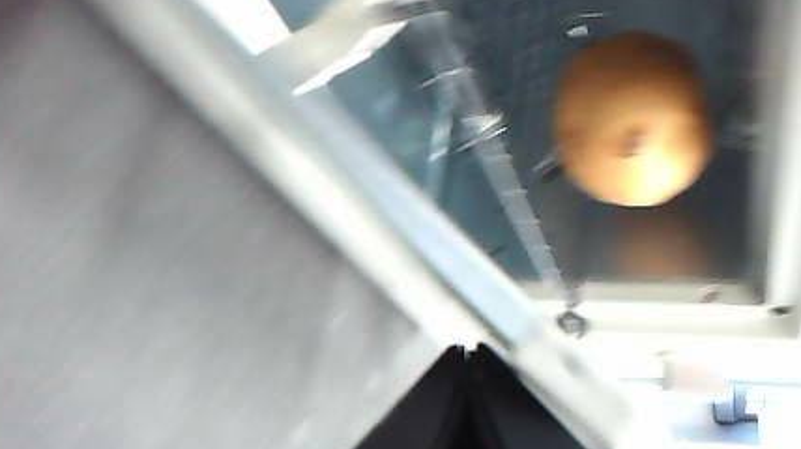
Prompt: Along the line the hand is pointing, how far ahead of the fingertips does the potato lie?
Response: 18.8 centimetres.

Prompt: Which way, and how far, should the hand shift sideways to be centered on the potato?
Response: Right: 5.9 centimetres.

